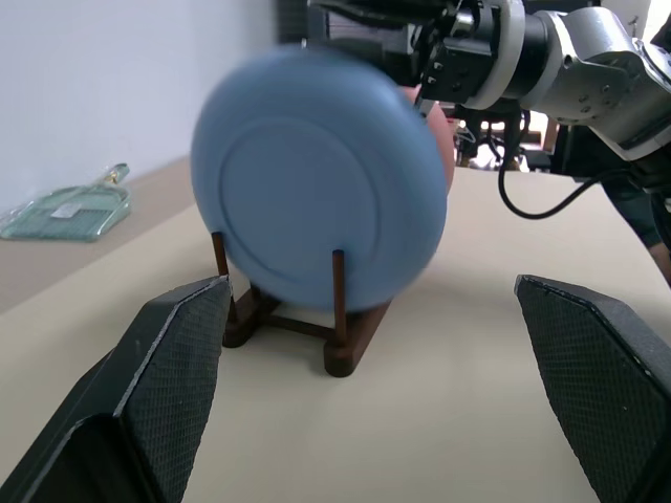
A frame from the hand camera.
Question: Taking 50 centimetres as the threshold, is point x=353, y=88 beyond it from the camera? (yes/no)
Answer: No

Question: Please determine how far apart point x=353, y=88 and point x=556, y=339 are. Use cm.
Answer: 18.9

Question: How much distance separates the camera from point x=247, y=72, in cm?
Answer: 25.0

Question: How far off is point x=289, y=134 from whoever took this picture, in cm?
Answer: 24.8

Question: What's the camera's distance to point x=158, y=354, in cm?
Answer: 6.6

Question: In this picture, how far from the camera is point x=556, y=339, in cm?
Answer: 8.4

